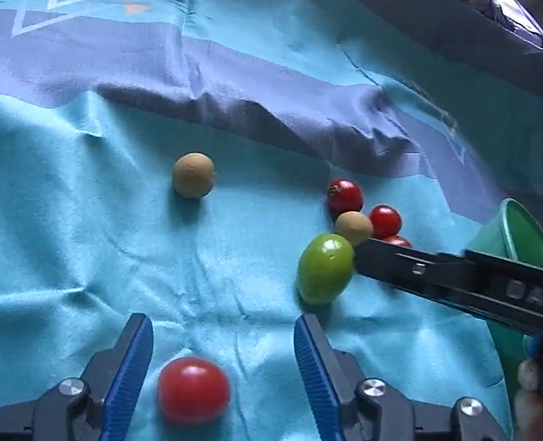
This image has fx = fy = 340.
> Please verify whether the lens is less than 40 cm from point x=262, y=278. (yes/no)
yes
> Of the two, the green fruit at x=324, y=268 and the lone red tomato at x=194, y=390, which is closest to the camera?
the lone red tomato
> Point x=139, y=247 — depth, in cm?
roughly 17.0 cm
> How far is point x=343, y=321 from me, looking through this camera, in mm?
roughly 207 mm
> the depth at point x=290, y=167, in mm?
roughly 248 mm
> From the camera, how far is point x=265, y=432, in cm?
roughly 14.2 cm
